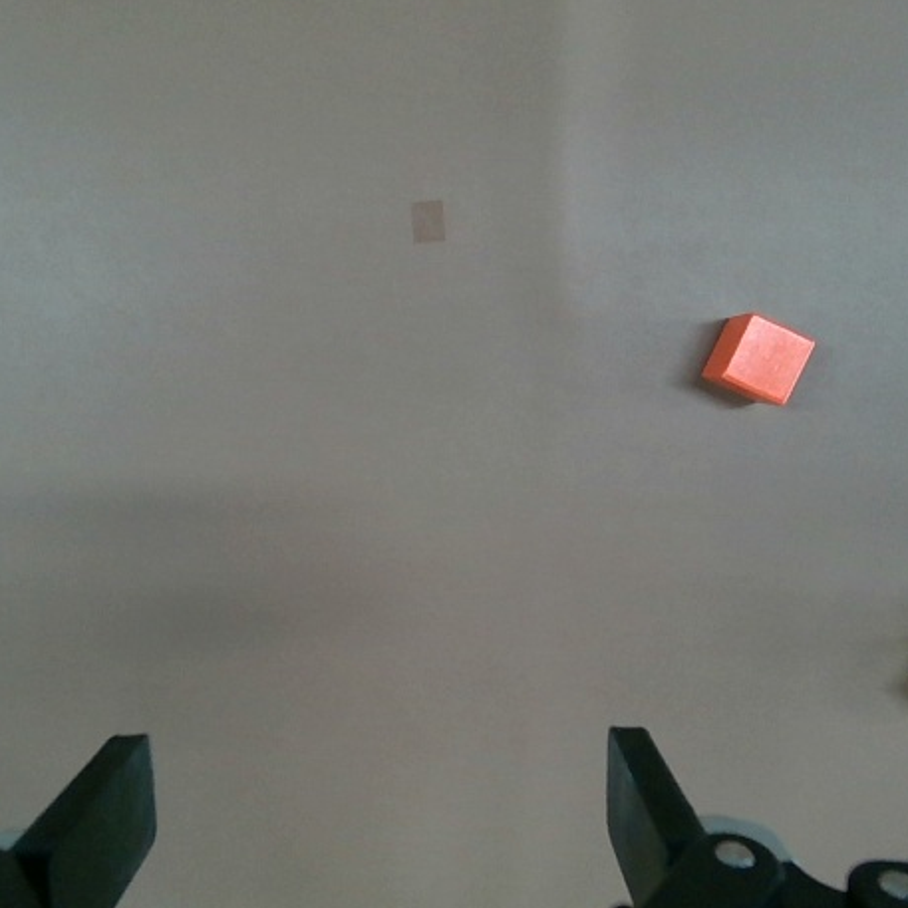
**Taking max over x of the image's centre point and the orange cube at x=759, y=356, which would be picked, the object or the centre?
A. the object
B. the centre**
A

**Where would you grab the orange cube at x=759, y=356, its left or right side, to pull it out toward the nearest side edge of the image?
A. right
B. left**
A

